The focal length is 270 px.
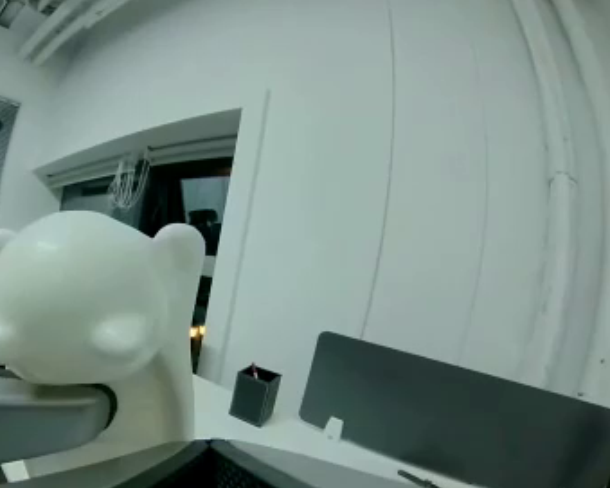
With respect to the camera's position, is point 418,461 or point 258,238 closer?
point 418,461

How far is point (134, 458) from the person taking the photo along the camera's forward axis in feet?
0.20

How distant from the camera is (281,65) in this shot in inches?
40.28

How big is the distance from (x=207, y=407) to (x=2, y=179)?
233.3 centimetres

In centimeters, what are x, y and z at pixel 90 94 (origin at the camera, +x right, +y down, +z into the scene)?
(-129.5, -107.7, 136.2)

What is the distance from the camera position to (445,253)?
0.81 metres

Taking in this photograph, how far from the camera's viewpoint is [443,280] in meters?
0.80

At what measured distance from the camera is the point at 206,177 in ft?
4.91

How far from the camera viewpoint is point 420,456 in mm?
495

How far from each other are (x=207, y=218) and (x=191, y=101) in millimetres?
625

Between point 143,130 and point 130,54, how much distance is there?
0.66 metres

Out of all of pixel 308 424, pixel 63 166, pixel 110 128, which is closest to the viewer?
pixel 308 424

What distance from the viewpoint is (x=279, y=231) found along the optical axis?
930 millimetres

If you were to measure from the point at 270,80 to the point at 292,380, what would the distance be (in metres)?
1.11

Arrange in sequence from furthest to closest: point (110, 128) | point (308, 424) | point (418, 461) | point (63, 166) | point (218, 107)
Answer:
point (63, 166) → point (110, 128) → point (218, 107) → point (308, 424) → point (418, 461)

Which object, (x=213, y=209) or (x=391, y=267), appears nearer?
(x=391, y=267)

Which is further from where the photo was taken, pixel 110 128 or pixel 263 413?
pixel 110 128

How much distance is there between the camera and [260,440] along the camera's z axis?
0.48m

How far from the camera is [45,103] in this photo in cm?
149.6

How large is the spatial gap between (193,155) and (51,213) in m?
1.65

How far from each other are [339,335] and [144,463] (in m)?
0.57

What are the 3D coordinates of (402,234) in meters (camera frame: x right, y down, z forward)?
(0.288, -0.030, 0.845)

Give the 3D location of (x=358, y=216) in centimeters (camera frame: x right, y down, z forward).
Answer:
(16.6, -8.3, 88.0)
